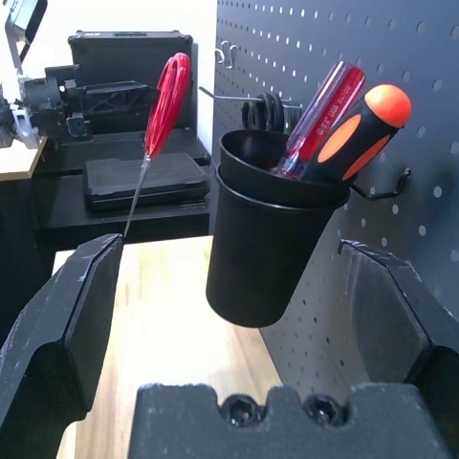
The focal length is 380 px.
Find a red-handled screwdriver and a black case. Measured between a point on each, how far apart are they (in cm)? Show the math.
Red-handled screwdriver: at (360, 134), depth ≈ 18.0 cm
Black case: at (107, 56), depth ≈ 139.8 cm
Gap in the image plane ≈ 71.7 cm
Depth gap = 139.8 - 18.0 = 121.8 cm
Straight-line distance = √(gap in the image plane² + depth gap²) = √(71.7² + 121.8²) = 141.3 cm
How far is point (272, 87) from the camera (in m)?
0.404
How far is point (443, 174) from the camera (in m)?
0.199
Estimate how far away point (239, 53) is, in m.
0.503
